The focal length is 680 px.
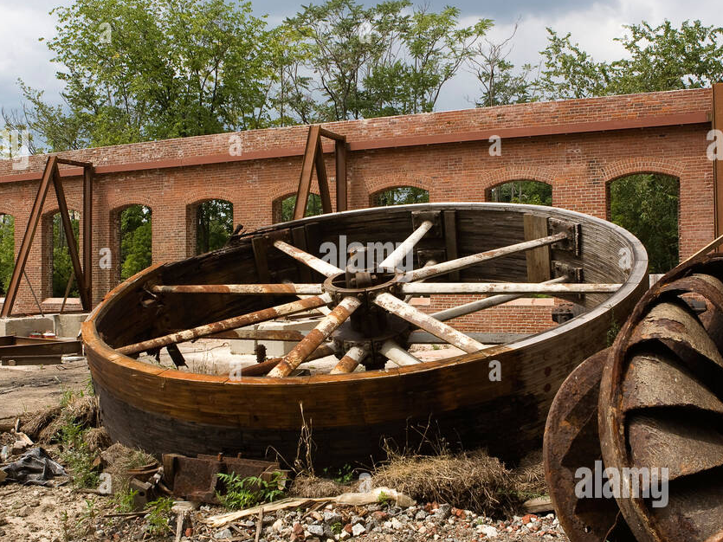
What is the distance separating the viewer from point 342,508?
375cm

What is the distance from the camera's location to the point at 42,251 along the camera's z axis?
20504mm

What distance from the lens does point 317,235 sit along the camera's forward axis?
8.05 meters

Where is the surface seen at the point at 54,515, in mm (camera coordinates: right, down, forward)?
(-1881, 1498, 4106)

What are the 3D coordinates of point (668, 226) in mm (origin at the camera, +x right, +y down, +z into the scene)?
(10181, -1467, 22463)

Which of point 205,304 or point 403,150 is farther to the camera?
point 403,150

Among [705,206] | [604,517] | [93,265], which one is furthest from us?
[93,265]

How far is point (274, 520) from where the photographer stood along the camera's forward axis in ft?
12.1

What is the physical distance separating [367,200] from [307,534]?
1285cm

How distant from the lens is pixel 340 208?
52.1 ft

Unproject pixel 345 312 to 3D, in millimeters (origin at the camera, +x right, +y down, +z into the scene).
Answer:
(-125, 337, 5507)

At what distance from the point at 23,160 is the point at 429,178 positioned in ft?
42.5

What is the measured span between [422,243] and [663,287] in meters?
5.34

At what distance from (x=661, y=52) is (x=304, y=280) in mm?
20003

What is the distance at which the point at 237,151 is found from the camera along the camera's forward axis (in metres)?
17.3

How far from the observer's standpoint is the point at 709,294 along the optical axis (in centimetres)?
262

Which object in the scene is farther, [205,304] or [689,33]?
[689,33]

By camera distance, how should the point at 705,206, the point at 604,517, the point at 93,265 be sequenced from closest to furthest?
the point at 604,517 < the point at 705,206 < the point at 93,265

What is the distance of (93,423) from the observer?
5880mm

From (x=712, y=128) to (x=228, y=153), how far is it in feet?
36.2

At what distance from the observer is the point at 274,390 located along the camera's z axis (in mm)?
3968

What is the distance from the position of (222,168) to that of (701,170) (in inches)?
440
